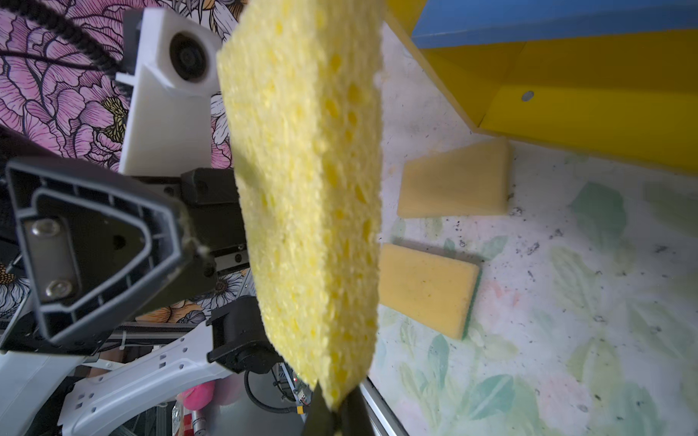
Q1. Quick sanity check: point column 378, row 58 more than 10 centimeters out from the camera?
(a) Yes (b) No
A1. (b)

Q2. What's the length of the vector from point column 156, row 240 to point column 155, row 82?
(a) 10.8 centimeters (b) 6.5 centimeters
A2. (a)

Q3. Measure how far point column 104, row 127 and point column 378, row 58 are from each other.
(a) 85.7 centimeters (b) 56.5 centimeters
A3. (b)

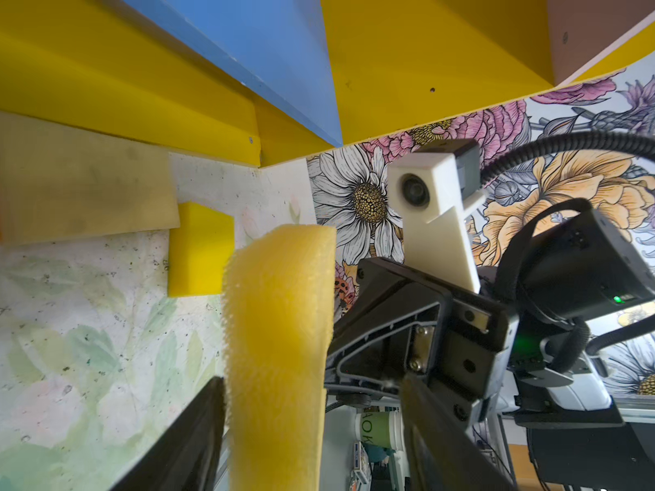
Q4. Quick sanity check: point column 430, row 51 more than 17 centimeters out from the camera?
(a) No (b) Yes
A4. (b)

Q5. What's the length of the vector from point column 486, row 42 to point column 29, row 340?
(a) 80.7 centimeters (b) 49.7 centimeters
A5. (b)

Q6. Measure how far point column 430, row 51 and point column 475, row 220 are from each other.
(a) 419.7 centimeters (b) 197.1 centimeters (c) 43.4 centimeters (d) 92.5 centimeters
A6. (c)

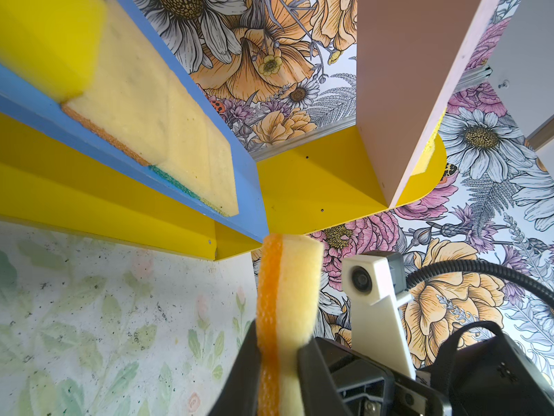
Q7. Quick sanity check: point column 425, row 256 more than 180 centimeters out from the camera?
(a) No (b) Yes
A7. (a)

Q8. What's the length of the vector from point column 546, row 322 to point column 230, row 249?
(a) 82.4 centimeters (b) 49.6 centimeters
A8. (a)

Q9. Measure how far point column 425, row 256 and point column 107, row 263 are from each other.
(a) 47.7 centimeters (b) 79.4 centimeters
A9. (b)

